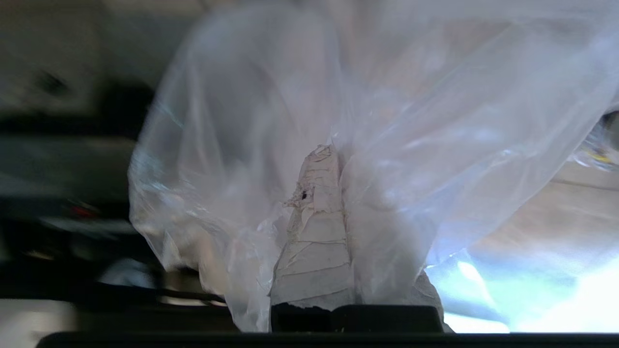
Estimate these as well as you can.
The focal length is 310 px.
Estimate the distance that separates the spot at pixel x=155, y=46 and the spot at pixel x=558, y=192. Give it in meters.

0.879 meters

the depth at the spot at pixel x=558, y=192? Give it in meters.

0.690 meters

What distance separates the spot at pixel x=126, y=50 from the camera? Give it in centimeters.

56.3 centimeters

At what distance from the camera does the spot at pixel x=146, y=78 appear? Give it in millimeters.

587 millimeters

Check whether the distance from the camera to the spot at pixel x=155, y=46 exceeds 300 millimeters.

yes

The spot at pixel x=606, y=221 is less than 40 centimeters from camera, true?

no

